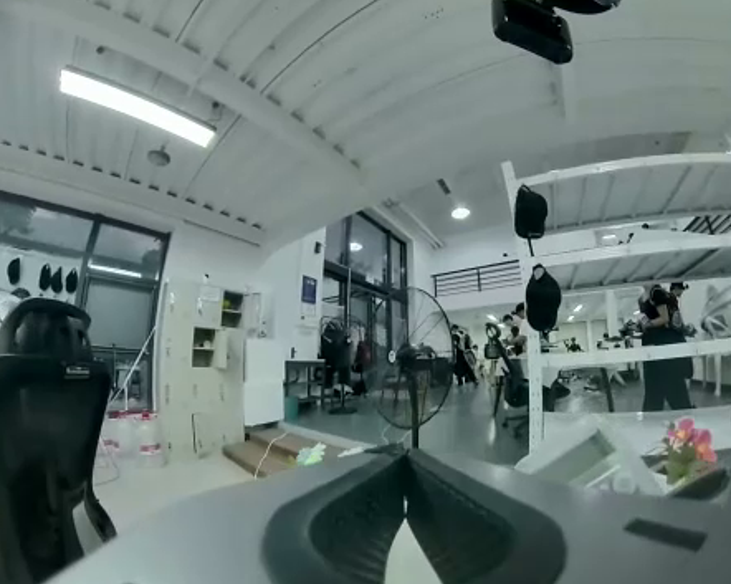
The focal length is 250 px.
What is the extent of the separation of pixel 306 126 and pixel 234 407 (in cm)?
284.2

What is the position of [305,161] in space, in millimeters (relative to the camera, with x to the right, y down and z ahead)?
(-598, -1268, 2350)

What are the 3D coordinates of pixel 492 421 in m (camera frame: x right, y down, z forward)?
(1.356, 1.384, 2.241)

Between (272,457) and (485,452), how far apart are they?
1938 millimetres

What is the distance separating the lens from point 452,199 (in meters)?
5.790

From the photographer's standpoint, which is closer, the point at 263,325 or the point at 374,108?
the point at 374,108

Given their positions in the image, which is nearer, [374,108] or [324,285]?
[374,108]

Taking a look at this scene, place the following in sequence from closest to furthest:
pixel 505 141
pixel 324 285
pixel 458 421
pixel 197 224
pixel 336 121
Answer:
pixel 505 141, pixel 336 121, pixel 458 421, pixel 197 224, pixel 324 285

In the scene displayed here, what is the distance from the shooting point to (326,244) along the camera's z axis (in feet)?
16.671

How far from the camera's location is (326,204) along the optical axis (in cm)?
282.6

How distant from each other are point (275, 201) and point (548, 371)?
3.307 meters

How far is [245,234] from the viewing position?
3.381 metres

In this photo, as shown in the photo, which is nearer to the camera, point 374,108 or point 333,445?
point 374,108

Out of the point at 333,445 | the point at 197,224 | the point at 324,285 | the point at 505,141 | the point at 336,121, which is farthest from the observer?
the point at 324,285

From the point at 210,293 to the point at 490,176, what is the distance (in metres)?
5.389

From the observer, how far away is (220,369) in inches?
98.09

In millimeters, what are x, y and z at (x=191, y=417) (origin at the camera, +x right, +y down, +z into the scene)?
(-1821, 1193, 2123)

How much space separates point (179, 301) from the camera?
7.609ft

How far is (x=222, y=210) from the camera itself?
3.078 m

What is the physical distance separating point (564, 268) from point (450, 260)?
576.9 cm

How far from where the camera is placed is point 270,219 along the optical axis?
131.13 inches

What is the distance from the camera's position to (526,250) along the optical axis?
3.124 ft

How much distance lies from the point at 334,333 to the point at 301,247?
1.540 m
